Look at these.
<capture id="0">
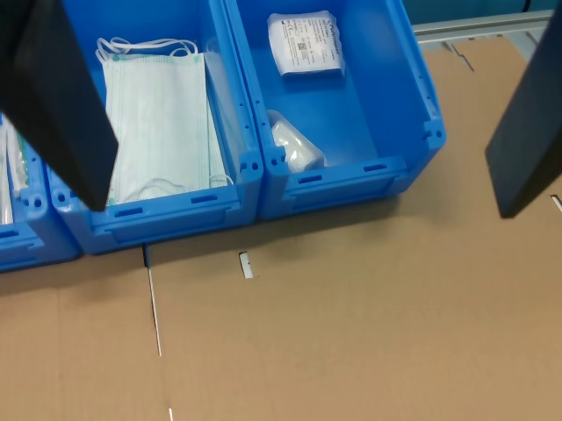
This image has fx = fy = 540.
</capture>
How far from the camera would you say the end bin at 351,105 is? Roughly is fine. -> 567 mm
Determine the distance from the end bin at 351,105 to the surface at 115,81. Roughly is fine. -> 239 mm
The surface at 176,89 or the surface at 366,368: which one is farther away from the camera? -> The surface at 176,89
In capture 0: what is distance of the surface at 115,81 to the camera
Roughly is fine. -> 538 mm
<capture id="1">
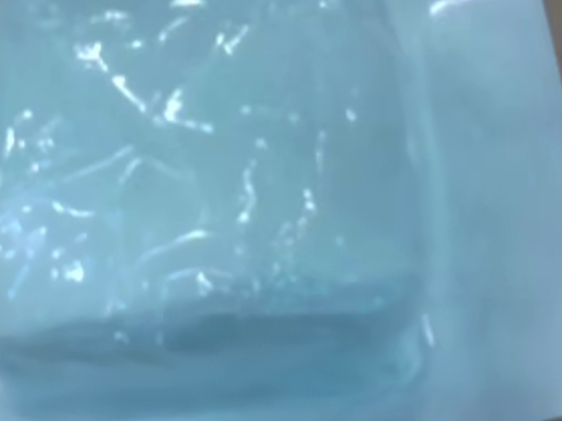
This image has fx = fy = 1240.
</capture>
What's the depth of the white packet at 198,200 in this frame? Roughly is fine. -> 133 mm
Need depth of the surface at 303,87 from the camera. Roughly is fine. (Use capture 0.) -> 571 mm
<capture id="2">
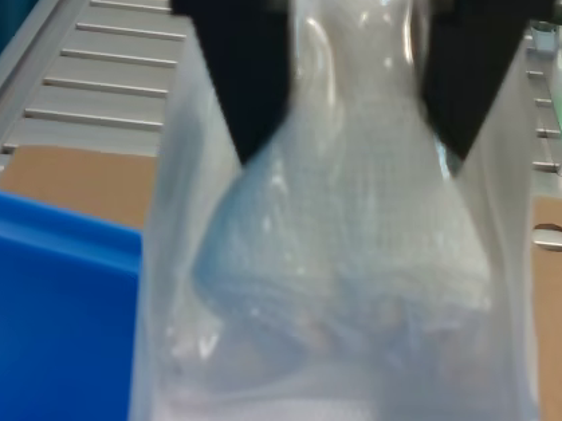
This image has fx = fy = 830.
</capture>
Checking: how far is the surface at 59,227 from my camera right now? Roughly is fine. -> 239 mm
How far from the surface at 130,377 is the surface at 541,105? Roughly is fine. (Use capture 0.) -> 384 mm
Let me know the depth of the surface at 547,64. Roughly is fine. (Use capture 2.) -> 605 mm
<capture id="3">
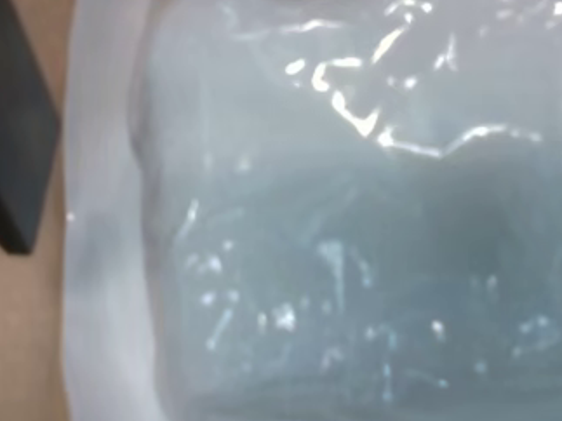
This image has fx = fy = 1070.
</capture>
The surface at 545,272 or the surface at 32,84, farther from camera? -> The surface at 32,84
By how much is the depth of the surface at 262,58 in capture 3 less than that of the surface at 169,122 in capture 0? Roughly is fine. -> 416 mm
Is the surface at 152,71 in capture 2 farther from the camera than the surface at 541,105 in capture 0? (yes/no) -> Yes
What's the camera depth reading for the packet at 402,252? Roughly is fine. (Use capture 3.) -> 99 mm
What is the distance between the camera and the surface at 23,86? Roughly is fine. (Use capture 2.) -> 566 mm
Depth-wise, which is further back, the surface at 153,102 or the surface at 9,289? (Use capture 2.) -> The surface at 153,102
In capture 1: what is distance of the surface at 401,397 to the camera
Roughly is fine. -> 152 mm
